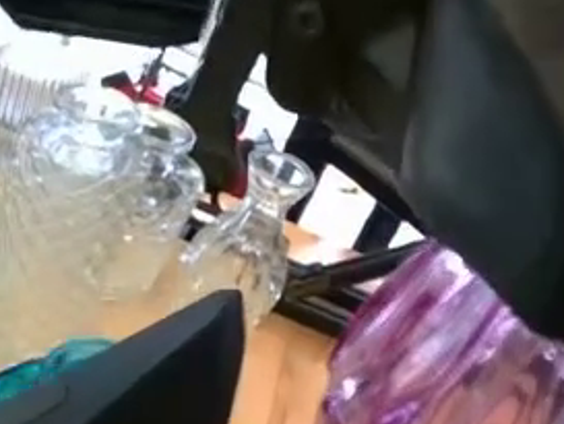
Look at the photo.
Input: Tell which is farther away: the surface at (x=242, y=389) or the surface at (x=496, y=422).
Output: The surface at (x=242, y=389).
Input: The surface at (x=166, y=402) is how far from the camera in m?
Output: ~0.083 metres.
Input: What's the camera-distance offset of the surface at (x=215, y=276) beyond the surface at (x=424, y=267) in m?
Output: ~0.312 metres.
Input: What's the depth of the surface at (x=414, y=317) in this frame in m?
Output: ~0.083 metres.
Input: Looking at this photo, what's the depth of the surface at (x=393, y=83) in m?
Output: ~0.096 metres.
